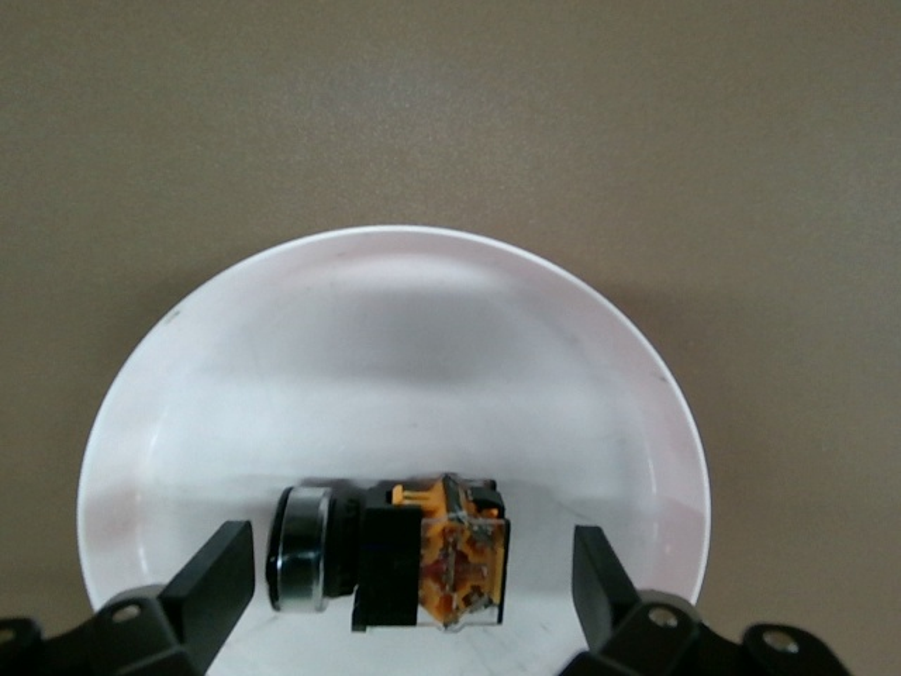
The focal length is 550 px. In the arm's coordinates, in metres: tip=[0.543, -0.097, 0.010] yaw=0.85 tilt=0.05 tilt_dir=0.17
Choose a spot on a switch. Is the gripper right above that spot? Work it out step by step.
Switch: pixel (423, 566)
Spot straight below the gripper: (418, 538)
Gap right in the picture ~ 0.002 m
Gap up in the picture ~ -0.002 m
Picture right, in the arm's axes = (cos(yaw), sin(yaw)) = (cos(0.85), sin(0.85)) = (0.660, 0.751)
Picture up, in the arm's axes = (-sin(yaw), cos(yaw)) = (-0.751, 0.660)
Move = gap right * picture right + gap up * picture up = 0.002 * (0.660, 0.751) + (-0.002) * (-0.751, 0.660) = (0.003, 0.000) m
Goal = tip + move = (0.543, -0.097) + (0.003, 0.000) = (0.546, -0.097) m
Length of the move = sqrt(0.003**2 + 0.000**2) = 0.003 m
Lined up (within 0.02 m)? 0.003 < 0.02, so yes
